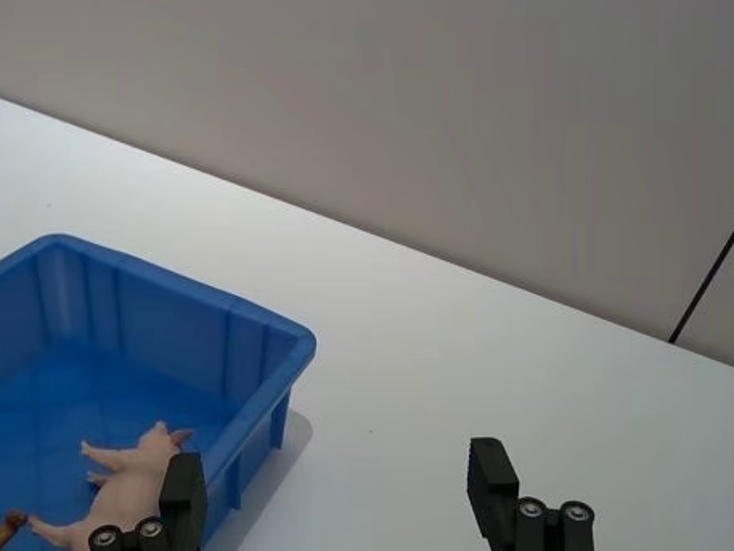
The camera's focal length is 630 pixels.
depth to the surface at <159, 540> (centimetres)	14.1
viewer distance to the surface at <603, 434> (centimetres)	41.4
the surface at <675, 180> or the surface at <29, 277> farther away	surface at <675, 180>
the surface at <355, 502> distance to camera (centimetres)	33.9
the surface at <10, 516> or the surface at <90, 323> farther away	surface at <90, 323>
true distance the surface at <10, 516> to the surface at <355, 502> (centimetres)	17.0
